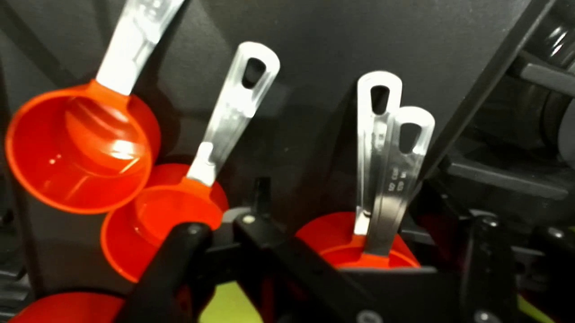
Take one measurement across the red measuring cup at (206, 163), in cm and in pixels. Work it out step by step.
Physical size ≈ 12.8 cm
Edges: (120, 274), (276, 75)
Size in pixels = √((276 − 120)² + (274 − 75)²) = 253 px
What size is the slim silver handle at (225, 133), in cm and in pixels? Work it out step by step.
Physical size ≈ 7.1 cm
Edges: (204, 184), (264, 45)
Size in pixels = √((264 − 204)² + (184 − 45)²) = 151 px
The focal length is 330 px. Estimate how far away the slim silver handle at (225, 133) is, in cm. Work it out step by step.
Depth = focal length × physical size / size in pixels = 330 × 7.1 / 151 = 15.5 cm
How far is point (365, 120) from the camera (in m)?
0.156
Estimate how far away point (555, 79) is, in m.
0.154
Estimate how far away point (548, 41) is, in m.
0.207
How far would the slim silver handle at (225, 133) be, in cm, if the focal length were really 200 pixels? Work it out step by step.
Depth = focal length × physical size / size in pixels = 200 × 7.1 / 151 = 9.4 cm
